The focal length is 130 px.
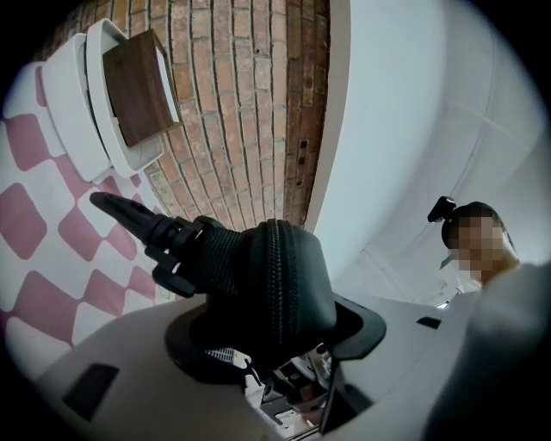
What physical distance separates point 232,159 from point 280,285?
1.547 feet

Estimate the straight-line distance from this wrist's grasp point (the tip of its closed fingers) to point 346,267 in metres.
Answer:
2.909

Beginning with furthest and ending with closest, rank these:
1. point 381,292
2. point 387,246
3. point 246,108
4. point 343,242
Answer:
1. point 381,292
2. point 387,246
3. point 343,242
4. point 246,108

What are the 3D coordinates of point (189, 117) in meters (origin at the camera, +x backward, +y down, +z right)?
(-0.283, -0.316, -0.250)

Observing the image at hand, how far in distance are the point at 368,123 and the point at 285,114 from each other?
33.0 cm

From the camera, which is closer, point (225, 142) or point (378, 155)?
point (225, 142)

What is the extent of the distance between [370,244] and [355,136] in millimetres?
2177

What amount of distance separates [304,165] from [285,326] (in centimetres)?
62.5

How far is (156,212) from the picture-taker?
1.202 feet

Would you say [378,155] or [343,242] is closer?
[378,155]

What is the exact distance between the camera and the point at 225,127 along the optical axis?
0.351 metres

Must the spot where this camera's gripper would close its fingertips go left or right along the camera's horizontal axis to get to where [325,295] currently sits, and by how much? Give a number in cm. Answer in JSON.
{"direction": "right", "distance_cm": 3.3}

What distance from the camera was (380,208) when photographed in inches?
41.08

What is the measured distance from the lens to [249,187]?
1.777 ft

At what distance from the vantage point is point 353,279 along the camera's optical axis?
8.556ft

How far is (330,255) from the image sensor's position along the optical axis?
125.3cm

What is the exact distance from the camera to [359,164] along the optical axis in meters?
0.514

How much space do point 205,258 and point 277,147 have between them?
50.4 cm

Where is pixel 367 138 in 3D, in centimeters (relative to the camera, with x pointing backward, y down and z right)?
(-42.3, -36.1, 39.2)

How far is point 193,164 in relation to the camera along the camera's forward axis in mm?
382

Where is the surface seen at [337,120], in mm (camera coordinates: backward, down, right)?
(-363, -366, 222)

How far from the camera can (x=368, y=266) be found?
213.1 centimetres

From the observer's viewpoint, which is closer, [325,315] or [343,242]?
[325,315]

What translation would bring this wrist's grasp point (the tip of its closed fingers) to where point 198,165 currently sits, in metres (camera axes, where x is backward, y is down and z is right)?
(-0.284, -0.254, -0.270)

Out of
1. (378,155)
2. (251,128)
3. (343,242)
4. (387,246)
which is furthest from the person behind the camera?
(387,246)

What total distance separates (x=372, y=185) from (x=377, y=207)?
429 mm

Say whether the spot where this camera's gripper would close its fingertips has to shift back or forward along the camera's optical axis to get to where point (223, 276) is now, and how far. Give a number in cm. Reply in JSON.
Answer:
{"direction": "back", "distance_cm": 1.9}
